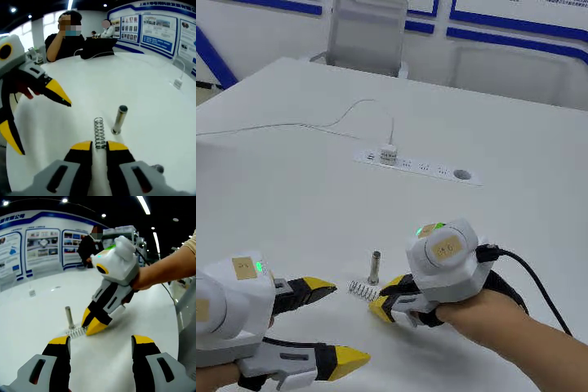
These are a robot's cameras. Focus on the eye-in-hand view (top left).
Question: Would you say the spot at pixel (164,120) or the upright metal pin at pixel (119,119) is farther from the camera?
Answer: The spot at pixel (164,120).

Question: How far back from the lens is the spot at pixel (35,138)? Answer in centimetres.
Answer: About 12 cm.

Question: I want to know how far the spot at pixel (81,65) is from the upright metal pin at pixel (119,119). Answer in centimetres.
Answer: About 33 cm.

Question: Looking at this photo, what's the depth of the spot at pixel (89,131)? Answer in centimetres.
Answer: About 14 cm.

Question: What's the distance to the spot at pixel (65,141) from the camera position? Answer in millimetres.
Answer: About 121 mm.

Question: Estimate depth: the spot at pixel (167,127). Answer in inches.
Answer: About 5 in.

